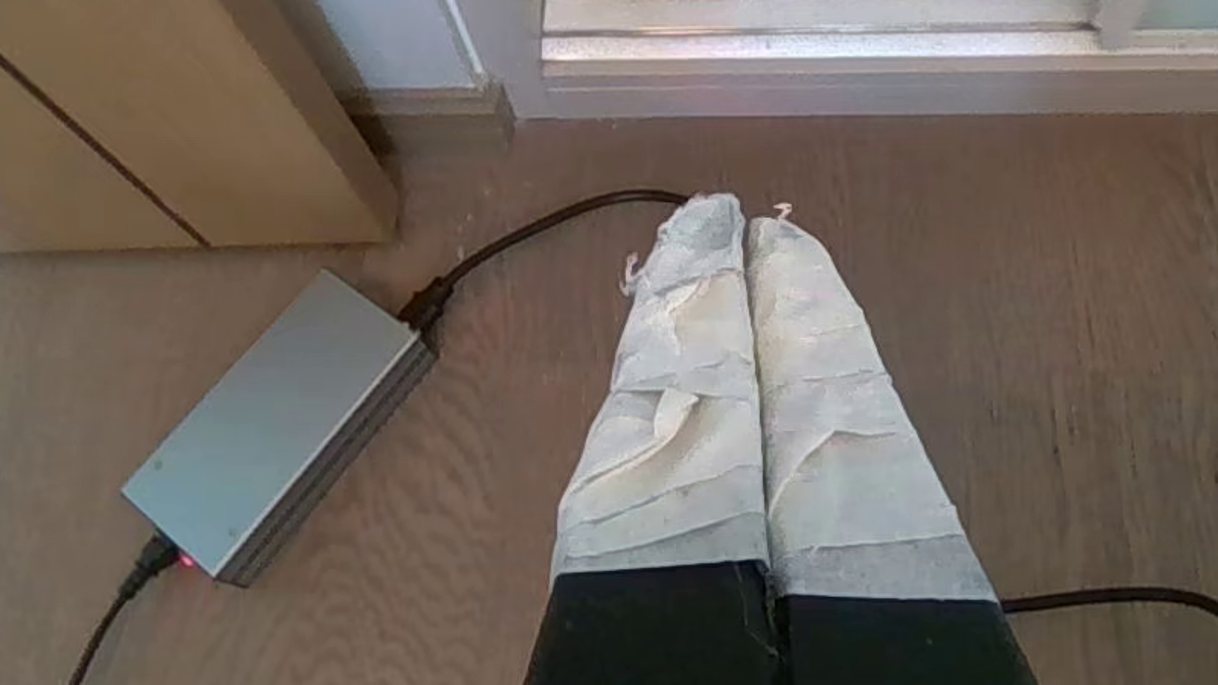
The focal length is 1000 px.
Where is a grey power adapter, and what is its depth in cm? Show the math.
Pixel: (277, 428)
Opposite edges: (176, 545), (384, 312)
Span in pixels = √((384 − 176)² + (545 − 312)²) = 312 px
Real span ≈ 20.5 cm
Distance = focal length × real span ÷ span in pixels = 1000 × 20.5 ÷ 312 = 65.7 cm
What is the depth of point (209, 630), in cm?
68.9
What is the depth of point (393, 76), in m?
0.772
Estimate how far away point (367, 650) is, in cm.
67.4
